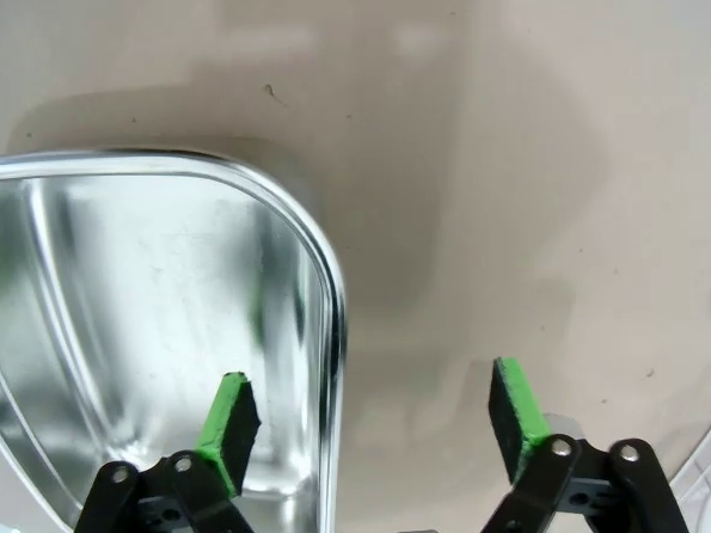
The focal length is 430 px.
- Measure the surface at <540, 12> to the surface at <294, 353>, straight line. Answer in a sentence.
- Taking depth into account, the surface at <540, 12> and the surface at <294, 353> are 0.138 m apart.
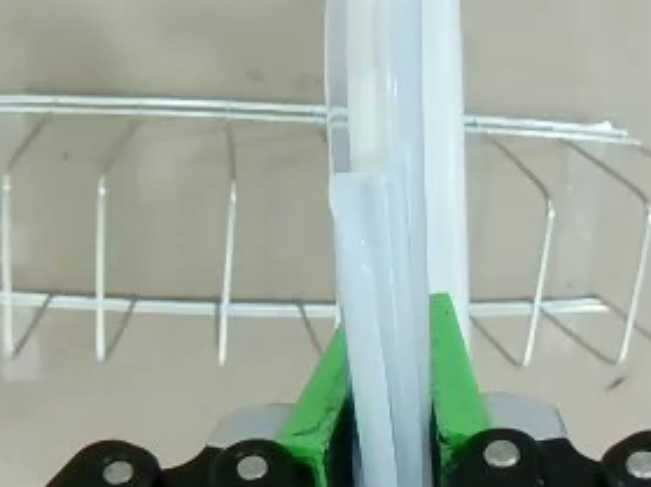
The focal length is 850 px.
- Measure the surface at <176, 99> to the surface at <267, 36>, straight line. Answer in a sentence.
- Taking depth into account, the surface at <176, 99> and the surface at <267, 36> are 0.047 m apart.
